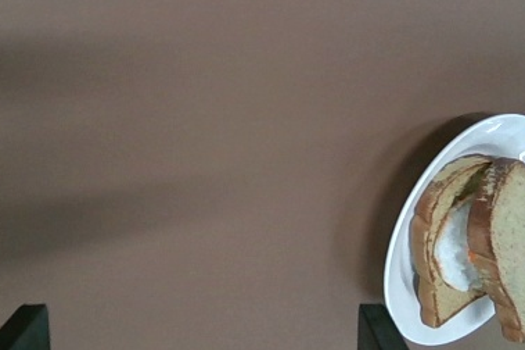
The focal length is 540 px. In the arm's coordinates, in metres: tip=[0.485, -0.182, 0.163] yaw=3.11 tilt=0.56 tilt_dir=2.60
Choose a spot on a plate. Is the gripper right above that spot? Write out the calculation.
Plate: at (524, 141)
Going straight down, the gripper lands at: (76, 139)
Error right in the image ≈ 0.385 m
Error up in the image ≈ -0.079 m
Image right, in the arm's axes = (cos(yaw), sin(yaw)) = (cos(3.11), sin(3.11)) = (-1.000, 0.032)
Image up, in the arm's axes = (-sin(yaw), cos(yaw)) = (-0.032, -1.000)
Move = error right × image right + error up × image up = 0.385 × (-1.000, 0.032) + (-0.079) × (-0.032, -1.000) = (-0.382, 0.091) m
Target = tip + move = (0.485, -0.182) + (-0.382, 0.091) = (0.103, -0.091) m
Length of the move = √((-0.382)² + 0.091²) = 0.393 m
Lined up (within 0.02 m)? 0.393 ≥ 0.02, so no
